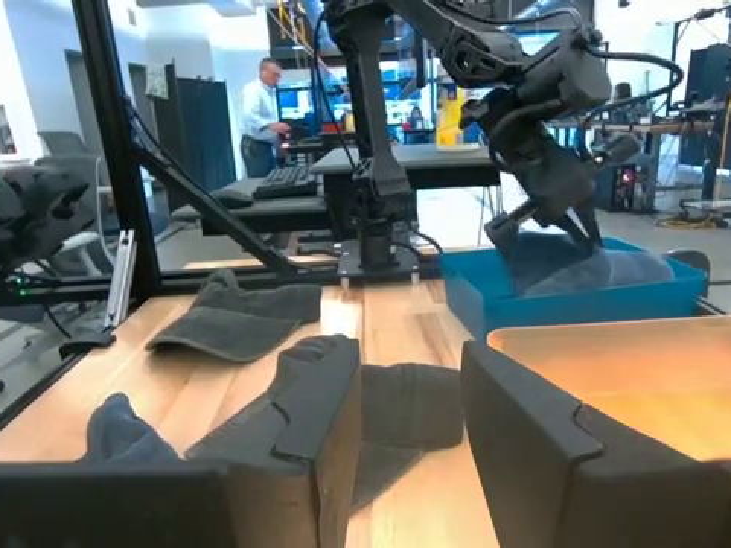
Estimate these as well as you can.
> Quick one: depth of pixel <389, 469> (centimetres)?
35.1
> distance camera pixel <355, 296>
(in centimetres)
71.5
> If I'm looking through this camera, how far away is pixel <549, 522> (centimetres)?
6.7
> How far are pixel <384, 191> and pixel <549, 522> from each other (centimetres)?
66.8
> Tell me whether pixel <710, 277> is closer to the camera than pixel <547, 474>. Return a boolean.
false
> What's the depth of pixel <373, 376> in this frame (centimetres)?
39.0
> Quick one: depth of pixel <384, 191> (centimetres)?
71.7
